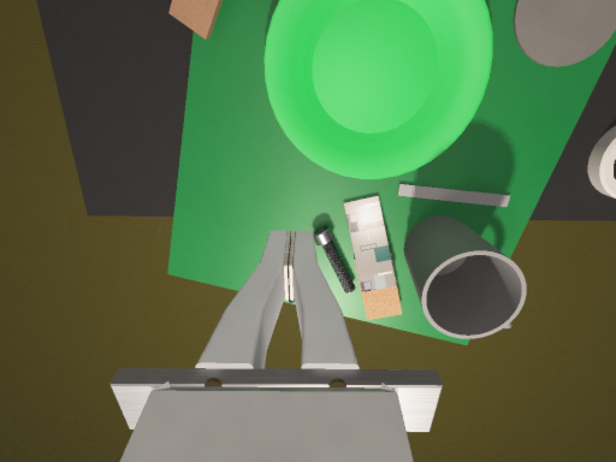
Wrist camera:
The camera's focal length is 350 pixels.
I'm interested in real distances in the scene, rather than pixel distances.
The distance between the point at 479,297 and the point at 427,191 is 13 centimeters.
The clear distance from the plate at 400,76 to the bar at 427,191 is 2 centimeters.
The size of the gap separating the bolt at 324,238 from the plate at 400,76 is 7 centimeters.
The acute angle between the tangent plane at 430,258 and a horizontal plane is 88 deg.
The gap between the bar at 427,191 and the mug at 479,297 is 2 centimeters.
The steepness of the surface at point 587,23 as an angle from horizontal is 0 deg.
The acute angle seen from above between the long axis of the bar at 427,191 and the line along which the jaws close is 6 deg.
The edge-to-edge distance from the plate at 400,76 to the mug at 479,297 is 7 centimeters.
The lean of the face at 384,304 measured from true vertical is 90 deg.
